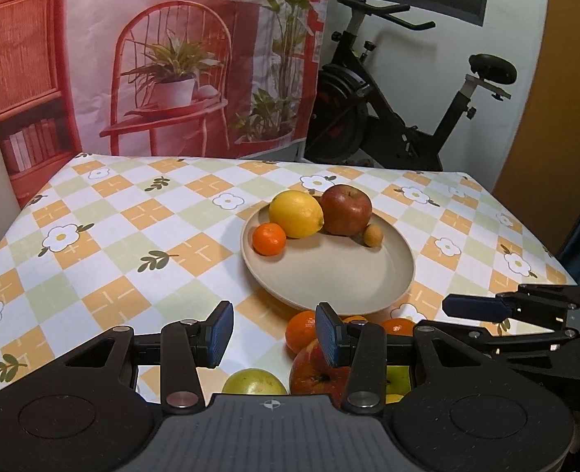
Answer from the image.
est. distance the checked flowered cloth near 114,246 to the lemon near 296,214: 21.7 cm
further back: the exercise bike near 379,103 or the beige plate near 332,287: The exercise bike
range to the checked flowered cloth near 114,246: 32.2 cm
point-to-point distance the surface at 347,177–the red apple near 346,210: 19.6 cm
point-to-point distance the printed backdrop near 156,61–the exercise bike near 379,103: 94.6 cm
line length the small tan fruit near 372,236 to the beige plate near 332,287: 9.1 cm
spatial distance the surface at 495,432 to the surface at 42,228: 47.5 cm
